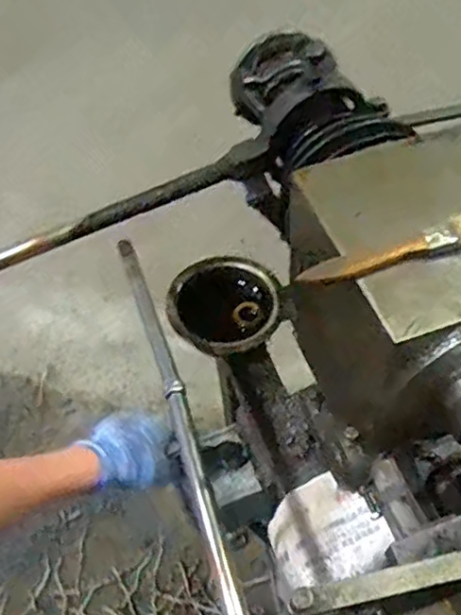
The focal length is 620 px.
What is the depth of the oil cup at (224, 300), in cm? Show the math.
Edges: (165, 306), (283, 307)
True size ≈ 13.9 cm
Apparent size = sqrt((283 - 165)^2 + (307 - 306)^2) = 118 px
Distance from the camera = focal length * true size / apparent size = 620 * 13.9 / 118 = 73.0 cm
